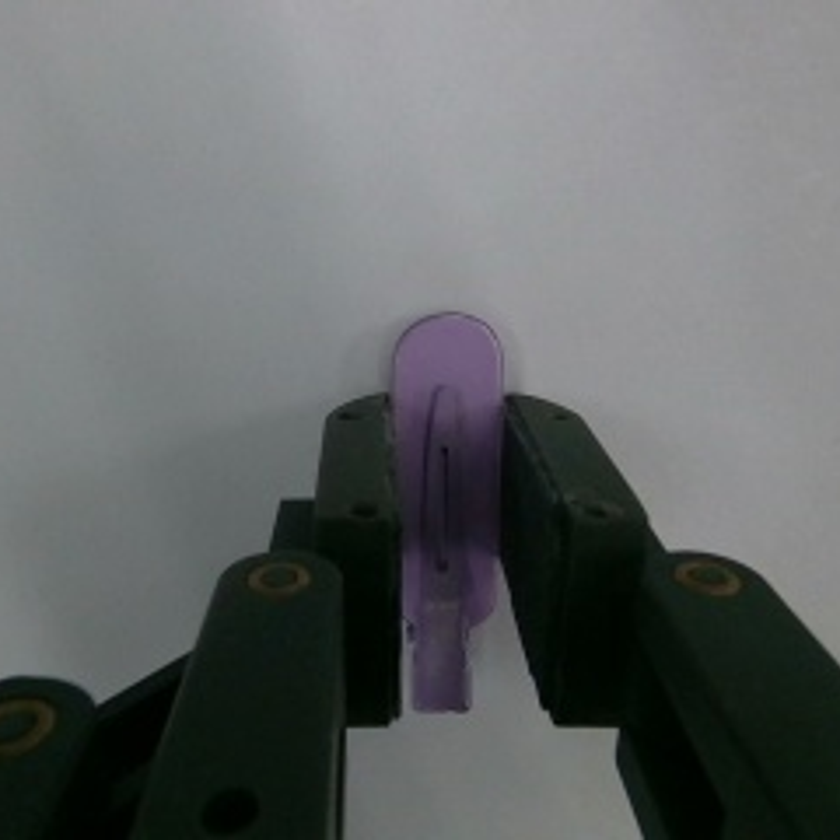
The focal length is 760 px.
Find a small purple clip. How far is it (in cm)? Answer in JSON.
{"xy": [446, 355], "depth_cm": 9.5}
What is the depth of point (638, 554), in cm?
7.2
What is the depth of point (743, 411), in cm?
10.9
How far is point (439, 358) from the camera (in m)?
0.095
